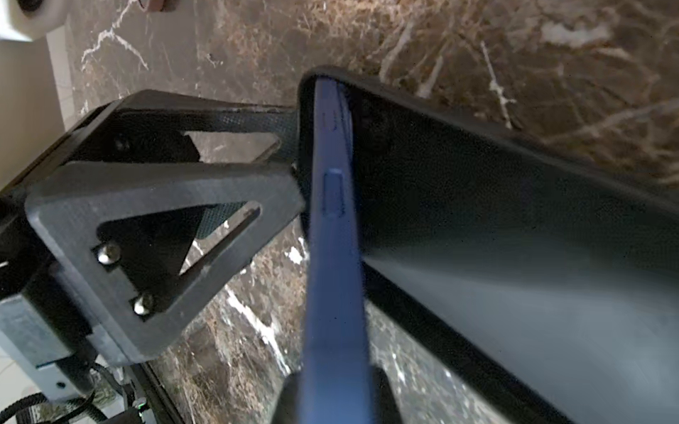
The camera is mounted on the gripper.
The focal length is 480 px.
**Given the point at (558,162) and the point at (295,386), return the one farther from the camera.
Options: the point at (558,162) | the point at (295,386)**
the point at (558,162)

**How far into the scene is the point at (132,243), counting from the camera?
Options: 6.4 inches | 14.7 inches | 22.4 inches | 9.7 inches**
6.4 inches

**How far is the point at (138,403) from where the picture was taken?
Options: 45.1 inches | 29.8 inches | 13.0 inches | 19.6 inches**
19.6 inches

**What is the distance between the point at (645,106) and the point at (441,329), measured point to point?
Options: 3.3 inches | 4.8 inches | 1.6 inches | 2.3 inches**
3.3 inches

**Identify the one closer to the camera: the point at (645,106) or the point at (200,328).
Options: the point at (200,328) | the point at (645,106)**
the point at (645,106)

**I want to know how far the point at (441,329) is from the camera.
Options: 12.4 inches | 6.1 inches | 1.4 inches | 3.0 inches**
6.1 inches

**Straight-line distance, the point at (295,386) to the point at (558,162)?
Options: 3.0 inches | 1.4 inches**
3.0 inches

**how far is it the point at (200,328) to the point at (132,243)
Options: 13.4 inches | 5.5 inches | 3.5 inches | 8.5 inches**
8.5 inches

